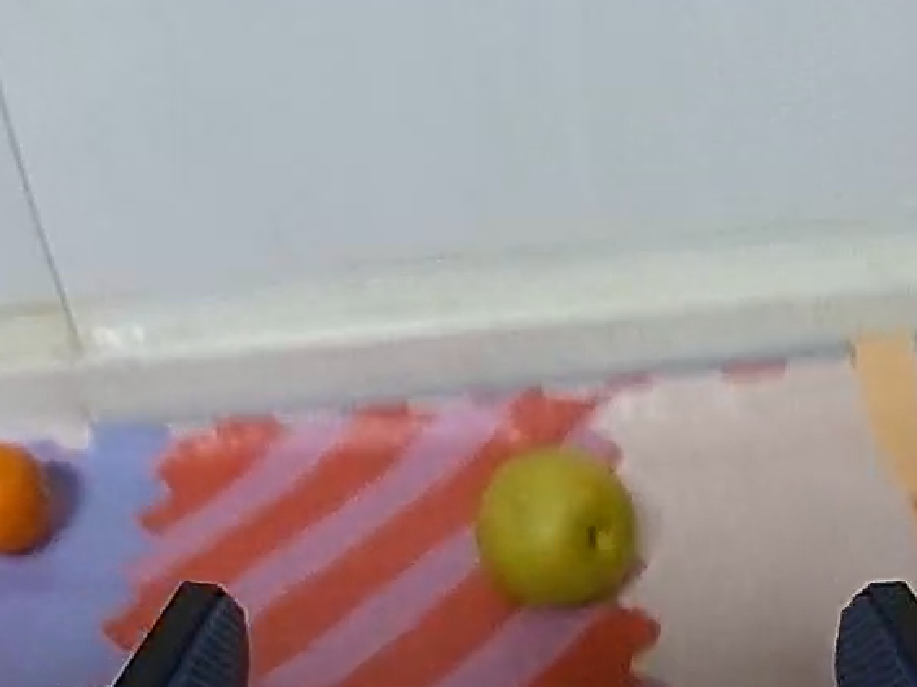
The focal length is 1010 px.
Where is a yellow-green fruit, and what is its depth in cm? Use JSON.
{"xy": [559, 520], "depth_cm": 28.4}
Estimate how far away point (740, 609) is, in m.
0.298
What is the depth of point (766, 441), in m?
0.360
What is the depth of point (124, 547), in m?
0.338
